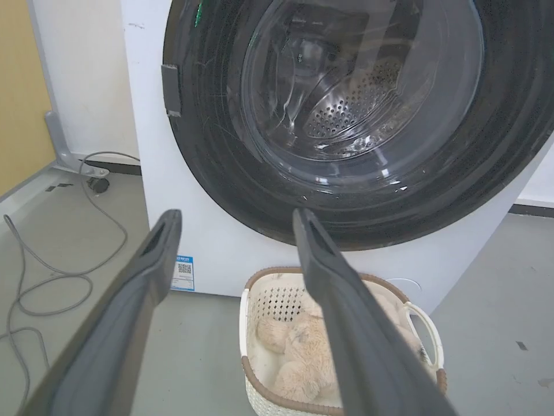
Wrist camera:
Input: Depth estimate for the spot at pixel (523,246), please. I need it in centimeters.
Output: about 98.7 centimeters
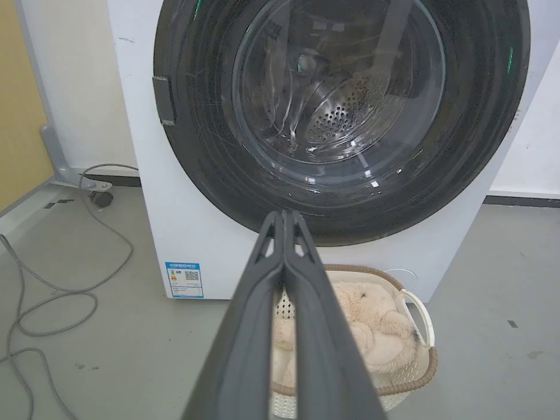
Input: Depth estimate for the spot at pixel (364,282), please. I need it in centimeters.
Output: about 57.9 centimeters
